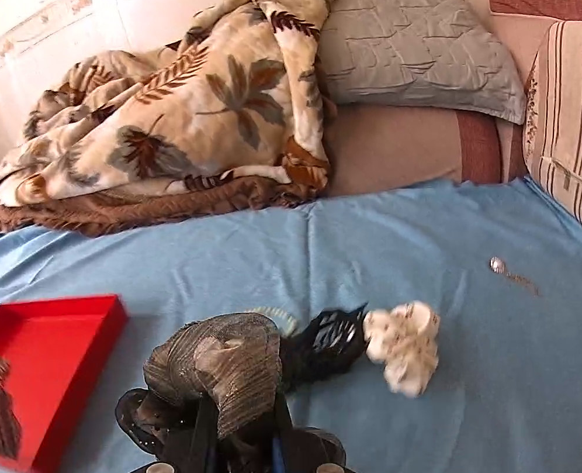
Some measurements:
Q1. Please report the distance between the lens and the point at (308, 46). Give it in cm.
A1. 49.4 centimetres

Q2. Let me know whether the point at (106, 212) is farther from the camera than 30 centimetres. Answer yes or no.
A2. yes

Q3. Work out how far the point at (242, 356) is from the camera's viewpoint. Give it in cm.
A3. 10.7 centimetres

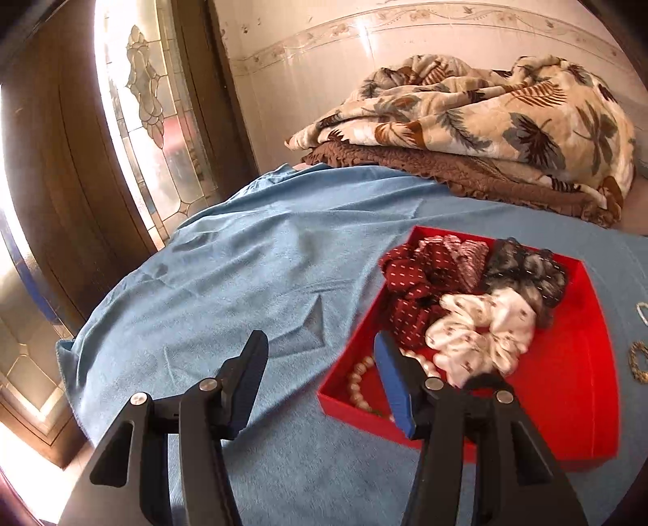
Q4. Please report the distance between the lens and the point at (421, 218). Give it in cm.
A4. 36.2 centimetres

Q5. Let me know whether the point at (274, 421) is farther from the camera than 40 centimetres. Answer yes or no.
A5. no

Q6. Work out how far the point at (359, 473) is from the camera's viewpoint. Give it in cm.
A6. 11.9 centimetres

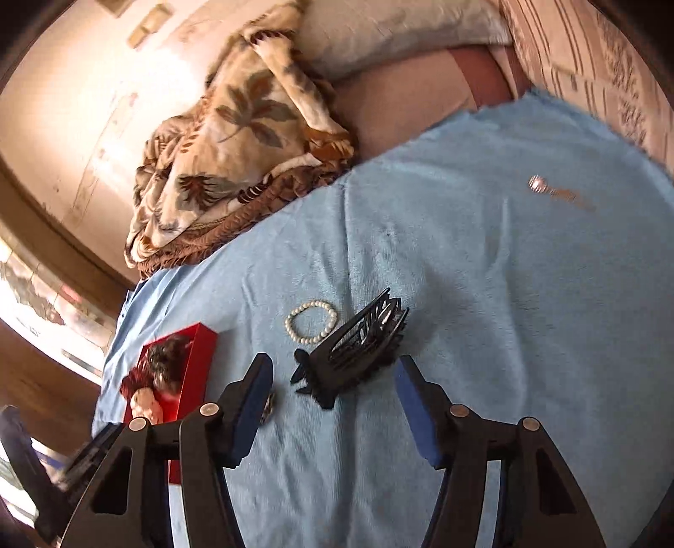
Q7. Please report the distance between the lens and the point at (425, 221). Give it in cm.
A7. 26.2 centimetres

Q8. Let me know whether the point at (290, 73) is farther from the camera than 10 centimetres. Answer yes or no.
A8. yes

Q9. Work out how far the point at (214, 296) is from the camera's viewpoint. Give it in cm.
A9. 42.9 centimetres

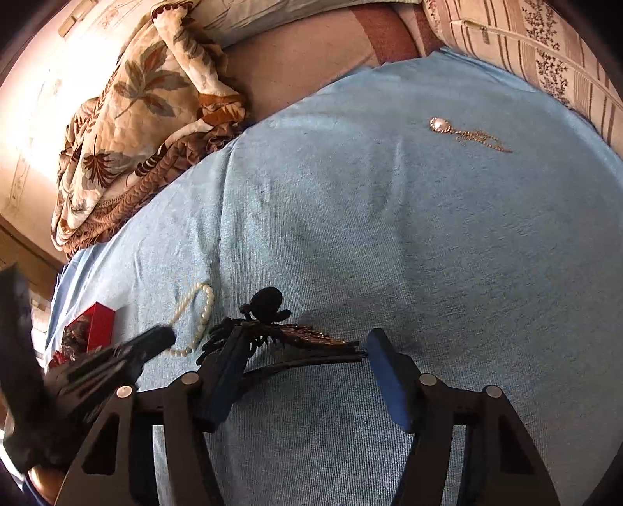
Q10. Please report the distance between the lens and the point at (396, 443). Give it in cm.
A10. 9.1 centimetres

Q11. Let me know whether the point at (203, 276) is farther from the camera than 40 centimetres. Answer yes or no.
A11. no

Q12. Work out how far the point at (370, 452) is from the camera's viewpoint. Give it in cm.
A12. 9.3 centimetres

